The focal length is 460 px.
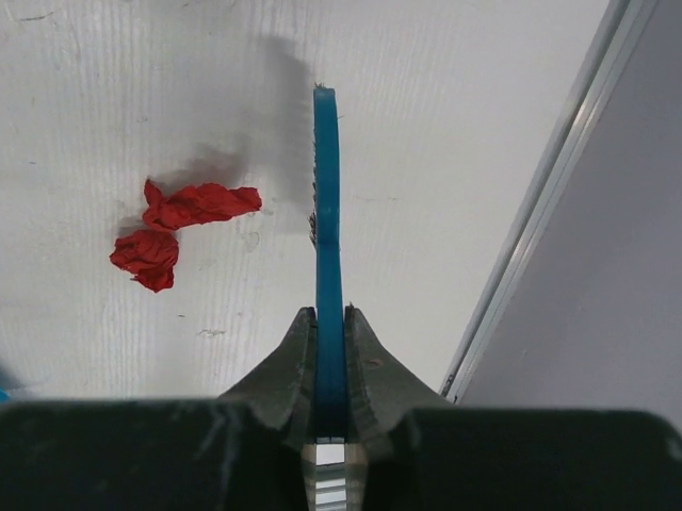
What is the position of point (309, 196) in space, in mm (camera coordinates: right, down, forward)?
(-20, -36, 273)

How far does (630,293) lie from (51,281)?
0.365m

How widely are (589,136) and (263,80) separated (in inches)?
8.91

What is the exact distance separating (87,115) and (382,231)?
0.583 ft

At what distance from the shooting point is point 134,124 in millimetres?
225

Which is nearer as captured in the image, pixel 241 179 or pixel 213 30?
pixel 213 30

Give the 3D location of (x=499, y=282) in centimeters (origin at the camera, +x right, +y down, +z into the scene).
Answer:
(12.4, 2.1, 36.6)

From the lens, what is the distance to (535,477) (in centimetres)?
3.1

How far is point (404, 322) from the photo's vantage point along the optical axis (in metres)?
0.354

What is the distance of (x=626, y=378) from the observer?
32.1 cm

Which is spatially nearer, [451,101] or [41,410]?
[41,410]

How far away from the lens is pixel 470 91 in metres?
0.265

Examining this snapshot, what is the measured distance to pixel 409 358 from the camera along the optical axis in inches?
14.84

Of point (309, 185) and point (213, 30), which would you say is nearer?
point (213, 30)

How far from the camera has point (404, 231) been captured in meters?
0.307

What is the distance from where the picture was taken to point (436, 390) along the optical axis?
41.4 centimetres

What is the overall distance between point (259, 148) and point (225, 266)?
7.9 cm

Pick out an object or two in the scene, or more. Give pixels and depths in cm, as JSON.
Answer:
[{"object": "red scrap", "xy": [172, 224], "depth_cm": 23.7}, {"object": "blue hand brush", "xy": [327, 202], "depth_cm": 12.6}]
